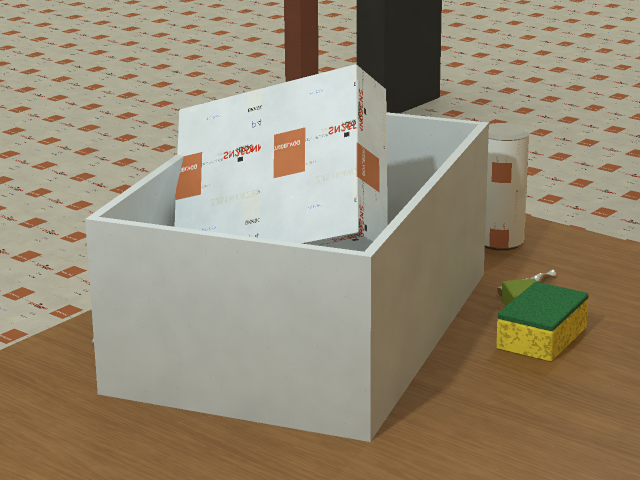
Operator: Is the box located at <289, 162> farther from the camera than the can located at <506, 186>?
Robot: No
Operator: Is the point at <391, 201> farther from the camera than the point at <221, 303>?
Robot: Yes
Operator: Is the point at <516, 342> farther from the camera than the point at <331, 272>?
Robot: Yes
Operator: Tell me if the sponge located at <542, 321> is beyond 6 ft from the camera.
Robot: No
Operator: For this image, determine the depth of the point at <278, 283>. Round it.
Robot: Around 4 ft
Operator: Need depth of the point at <242, 205> from the camera. Round it.
Robot: Around 5 ft
Operator: What's the depth to the point at <350, 432>? Round it.
Robot: Around 4 ft
